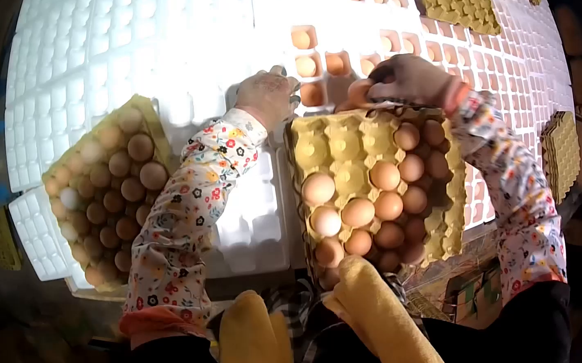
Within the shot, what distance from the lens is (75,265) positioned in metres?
0.405

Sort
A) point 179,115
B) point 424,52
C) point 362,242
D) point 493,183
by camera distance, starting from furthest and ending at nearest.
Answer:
point 424,52 > point 179,115 > point 362,242 > point 493,183

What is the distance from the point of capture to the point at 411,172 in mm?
336

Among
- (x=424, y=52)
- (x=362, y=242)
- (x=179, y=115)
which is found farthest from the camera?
(x=424, y=52)

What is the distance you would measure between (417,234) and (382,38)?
1.335 ft

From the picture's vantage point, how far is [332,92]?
1.437 feet

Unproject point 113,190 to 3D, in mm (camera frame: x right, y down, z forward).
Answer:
(-282, 16, 328)

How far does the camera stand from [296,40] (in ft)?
1.453

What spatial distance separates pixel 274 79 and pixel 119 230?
1.100 ft

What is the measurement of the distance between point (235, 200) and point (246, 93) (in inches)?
10.43

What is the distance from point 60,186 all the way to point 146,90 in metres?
0.248

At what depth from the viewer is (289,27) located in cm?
40.9

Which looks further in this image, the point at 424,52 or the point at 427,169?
the point at 424,52

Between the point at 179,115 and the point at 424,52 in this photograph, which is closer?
the point at 179,115

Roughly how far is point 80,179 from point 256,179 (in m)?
0.355

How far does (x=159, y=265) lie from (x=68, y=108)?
1.450 feet

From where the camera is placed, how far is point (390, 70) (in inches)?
11.55

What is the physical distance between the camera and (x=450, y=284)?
1580mm

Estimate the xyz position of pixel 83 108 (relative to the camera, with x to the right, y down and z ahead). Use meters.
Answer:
(-0.419, -0.145, 0.364)

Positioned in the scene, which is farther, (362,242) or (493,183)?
(362,242)

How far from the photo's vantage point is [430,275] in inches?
61.11

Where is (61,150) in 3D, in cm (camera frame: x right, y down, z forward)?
(-49.7, -6.4, 37.1)

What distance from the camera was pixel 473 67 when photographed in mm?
483
